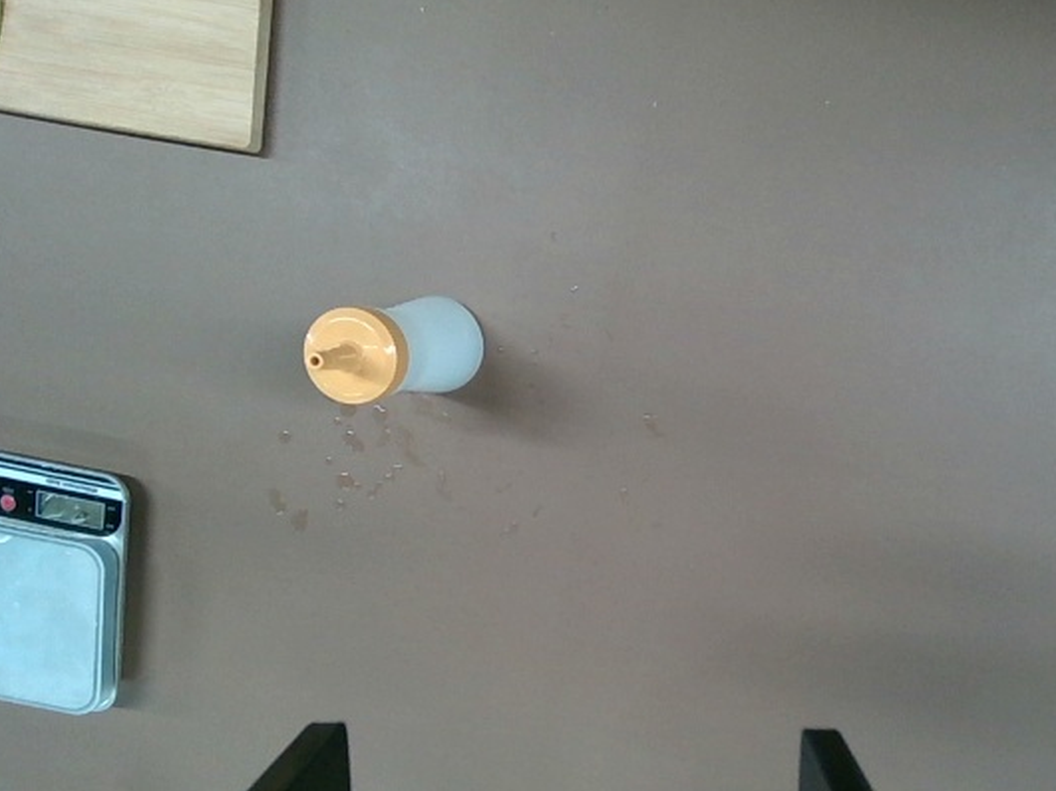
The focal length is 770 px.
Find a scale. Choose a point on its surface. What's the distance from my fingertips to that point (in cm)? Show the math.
Where the fingertips would meet: at (580, 744), depth ≈ 16.4 cm
Scale: at (58, 515), depth ≈ 59.8 cm
Forward = object depth − fingertip depth = 59.8 − 16.4 = 43.4 cm
Right of the fingertips ≈ -43.9 cm
Down from the fingertips ≈ -1.9 cm
Straight-line distance = √(forward² + right² + down²) = √(43.4² + (-43.9)² + (-1.9)²) = 61.8 cm
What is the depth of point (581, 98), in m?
0.537
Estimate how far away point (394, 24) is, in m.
0.535
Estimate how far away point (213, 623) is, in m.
0.632
